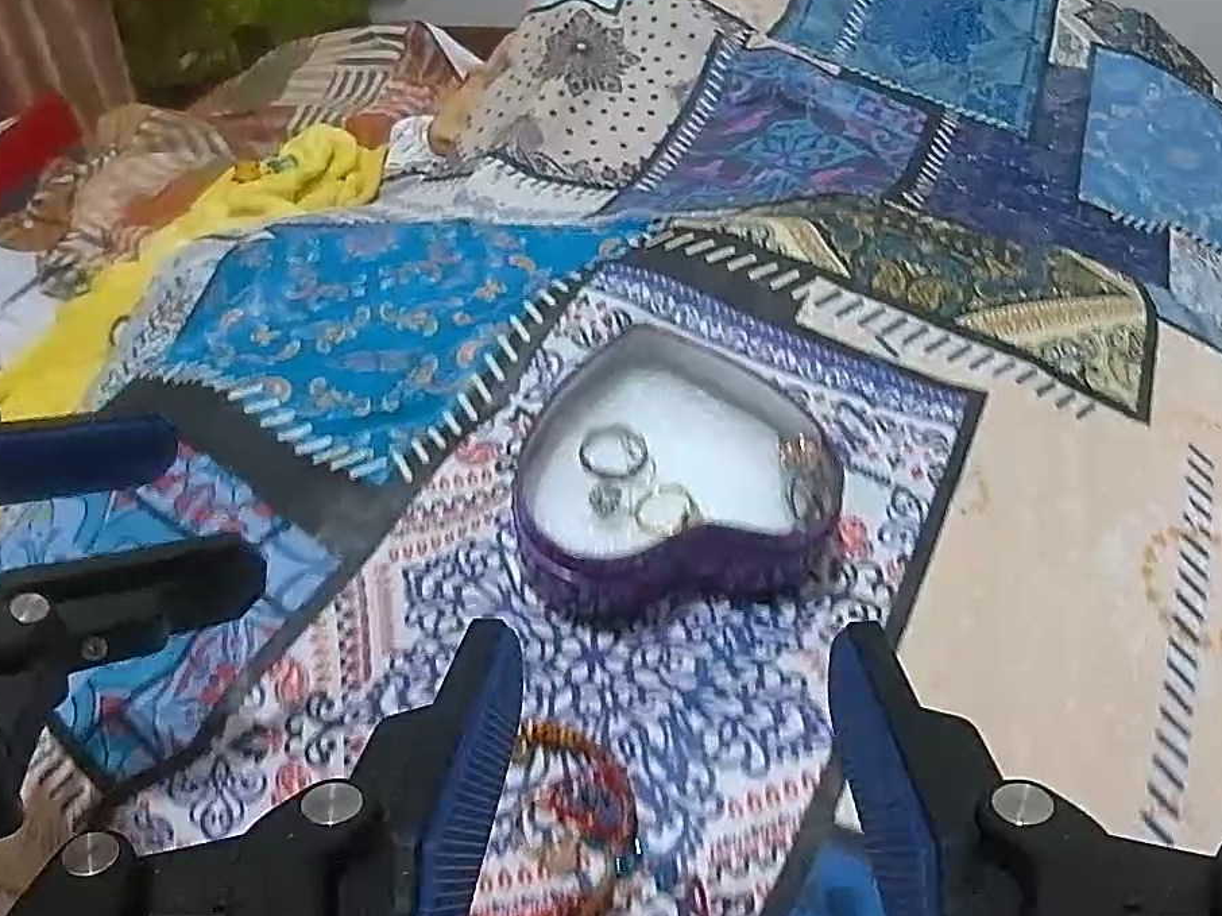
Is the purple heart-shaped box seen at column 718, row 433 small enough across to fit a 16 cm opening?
Yep.

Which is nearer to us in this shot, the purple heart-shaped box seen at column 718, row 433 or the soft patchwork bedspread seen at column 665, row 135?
purple heart-shaped box

